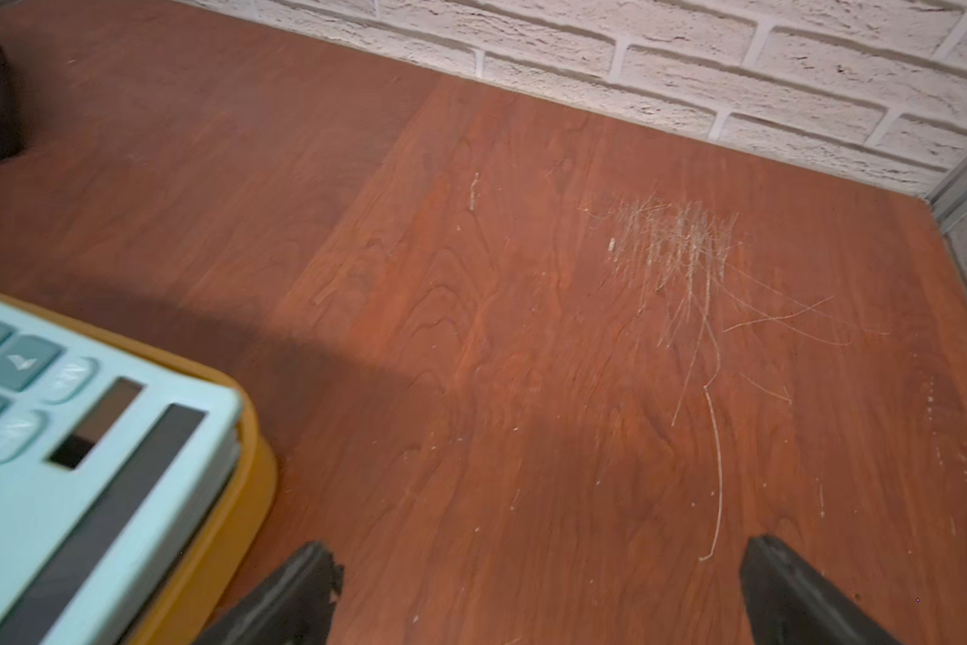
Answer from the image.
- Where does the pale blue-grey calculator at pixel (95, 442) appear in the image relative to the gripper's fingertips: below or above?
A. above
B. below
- A
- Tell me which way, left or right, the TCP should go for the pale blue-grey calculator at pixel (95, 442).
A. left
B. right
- A
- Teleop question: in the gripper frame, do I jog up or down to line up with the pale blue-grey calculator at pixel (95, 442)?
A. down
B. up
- A
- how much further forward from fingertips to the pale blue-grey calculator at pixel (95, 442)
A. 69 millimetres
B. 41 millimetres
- A
